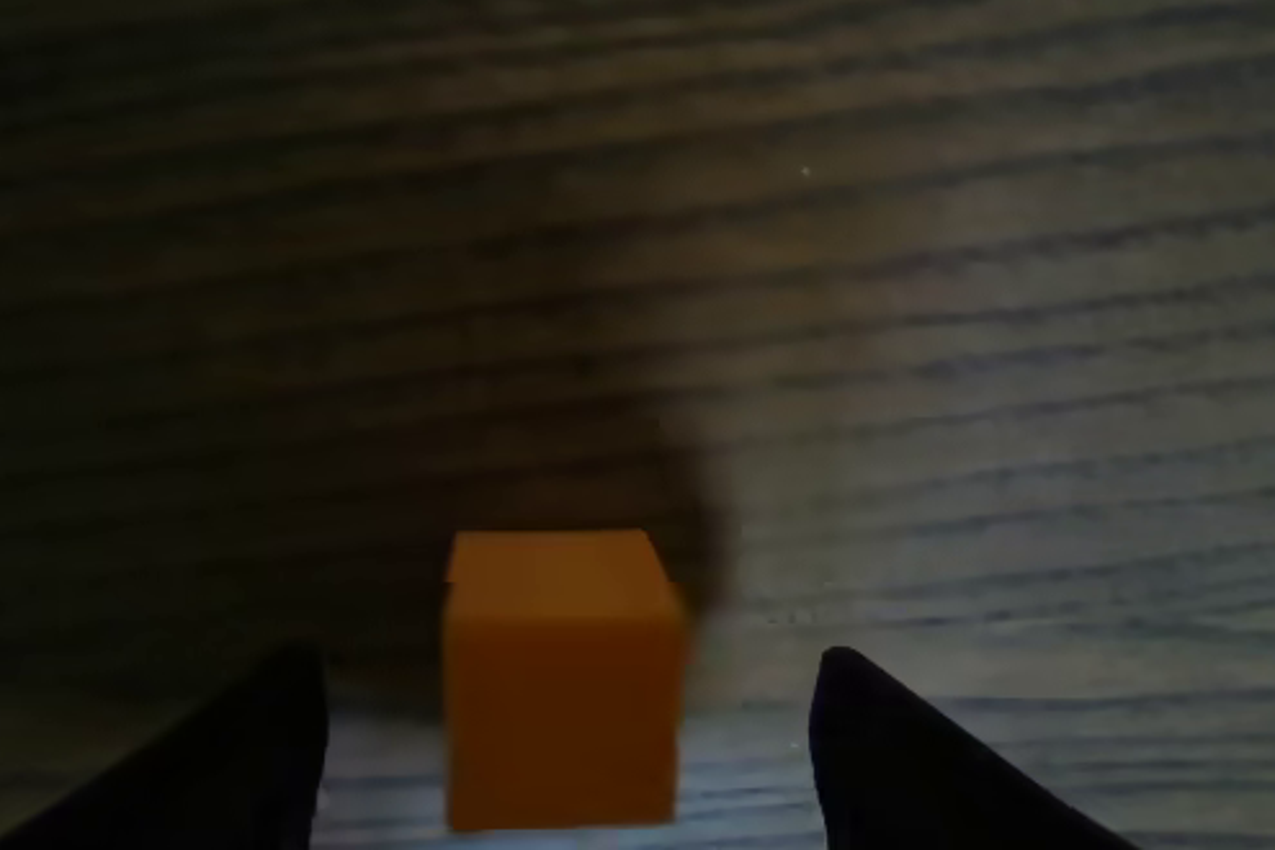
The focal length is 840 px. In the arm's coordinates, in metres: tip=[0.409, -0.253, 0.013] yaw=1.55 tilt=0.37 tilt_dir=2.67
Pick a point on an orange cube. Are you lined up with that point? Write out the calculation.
Orange cube: pixel (557, 658)
Going straight down, the gripper lands at: (560, 697)
Error right in the picture ≈ -0.001 m
Error up in the picture ≈ 0.008 m
Picture right, in the arm's axes = (cos(yaw), sin(yaw)) = (cos(1.55), sin(1.55)) = (0.021, 1.000)
Picture up, in the arm's axes = (-sin(yaw), cos(yaw)) = (-1.000, 0.021)
Move = error right * picture right + error up * picture up = -0.001 * (0.021, 1.000) + 0.008 * (-1.000, 0.021) = (-0.008, -0.001) m
New position = tip + move = (0.409, -0.253) + (-0.008, -0.001) = (0.401, -0.254) m
Distance to move = sqrt((-0.008)^2 + (-0.001)^2) = 0.008 m
Lined up (within 0.02 m)? 0.008 < 0.02, so yes
